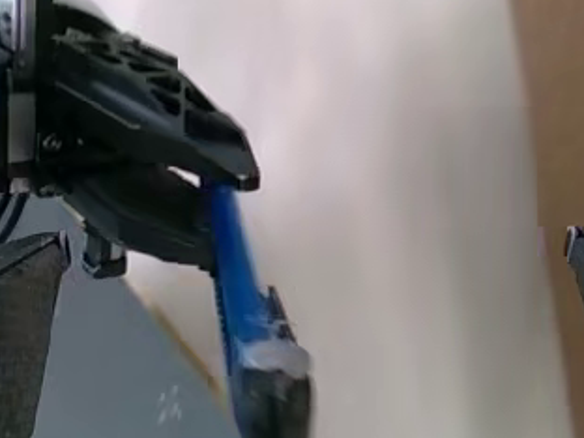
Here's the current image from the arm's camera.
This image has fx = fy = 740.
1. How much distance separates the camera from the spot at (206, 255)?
I'd say 16cm.
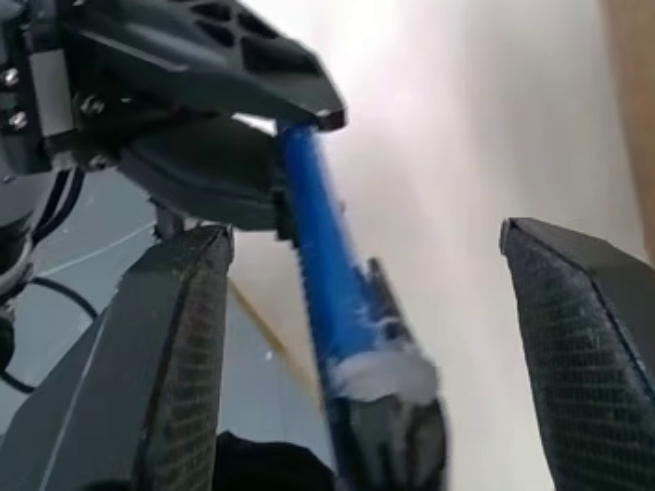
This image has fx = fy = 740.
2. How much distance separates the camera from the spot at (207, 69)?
I'd say 13cm.
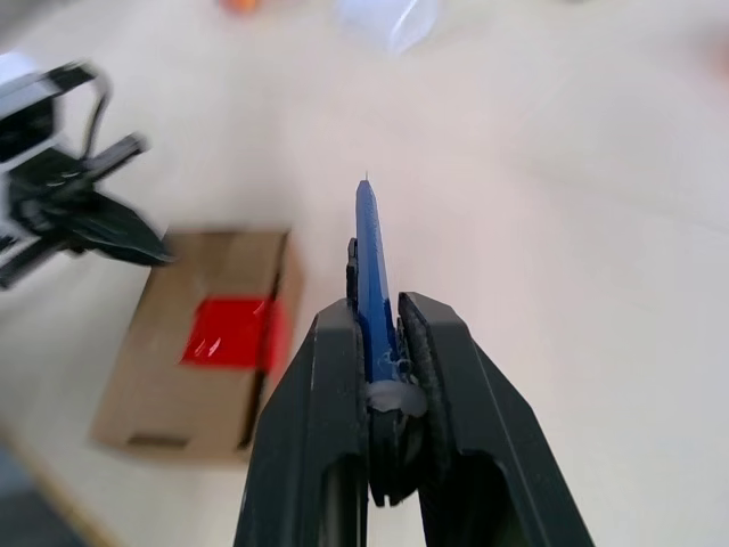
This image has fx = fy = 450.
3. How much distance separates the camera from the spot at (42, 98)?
I'd say 22cm.
